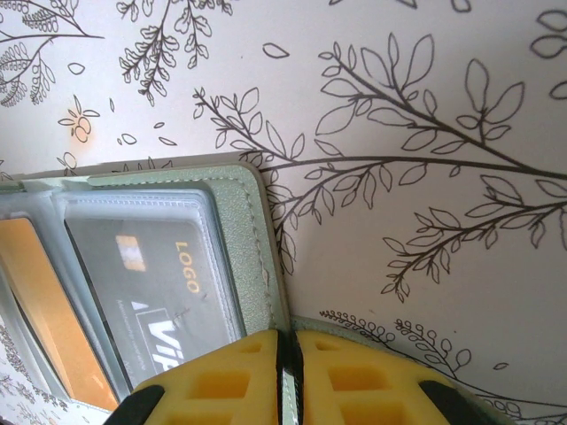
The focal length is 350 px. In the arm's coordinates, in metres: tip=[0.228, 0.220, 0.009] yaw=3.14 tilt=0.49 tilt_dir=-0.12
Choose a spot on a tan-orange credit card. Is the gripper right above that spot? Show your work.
Tan-orange credit card: at (34, 283)
Going straight down, the gripper lands at: (293, 340)
Error right in the picture ≈ -0.102 m
Error up in the picture ≈ -0.003 m
Picture right, in the arm's axes = (cos(yaw), sin(yaw)) = (cos(3.14), sin(3.14)) = (-1.000, 0.002)
Picture up, in the arm's axes = (-sin(yaw), cos(yaw)) = (-0.002, -1.000)
Move = error right × picture right + error up × picture up = -0.102 × (-1.000, 0.002) + (-0.003) × (-0.002, -1.000) = (0.102, 0.003) m
Goal = tip + move = (0.228, 0.220) + (0.102, 0.003) = (0.330, 0.223) m
Distance to move = √(0.102² + 0.003²) = 0.102 m
Lined up (within 0.02 m)? 0.102 ≥ 0.02, so no
